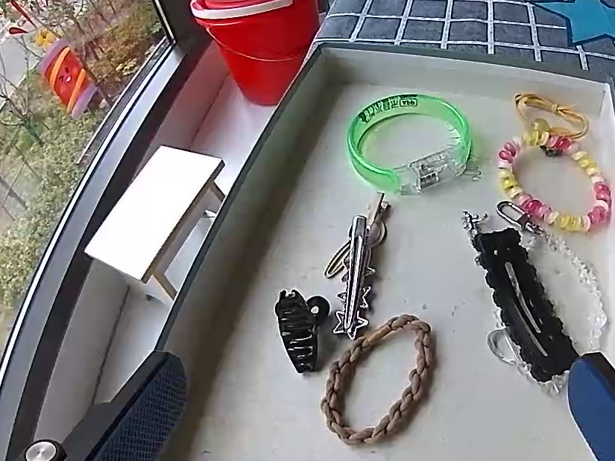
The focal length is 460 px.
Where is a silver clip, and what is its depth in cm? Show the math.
Location: (505, 209)
Edges: (497, 203), (542, 234)
Apparent size = √((542 - 497)² + (234 - 203)²) = 55 px
Physical size ≈ 3.1 cm
Distance from the camera = focal length · physical size / apparent size = 460 · 3.1 / 55 = 25.9 cm
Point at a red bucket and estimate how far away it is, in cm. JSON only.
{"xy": [265, 38], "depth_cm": 102.1}
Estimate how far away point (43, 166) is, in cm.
74.1
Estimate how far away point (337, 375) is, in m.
0.202
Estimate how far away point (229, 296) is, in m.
0.238
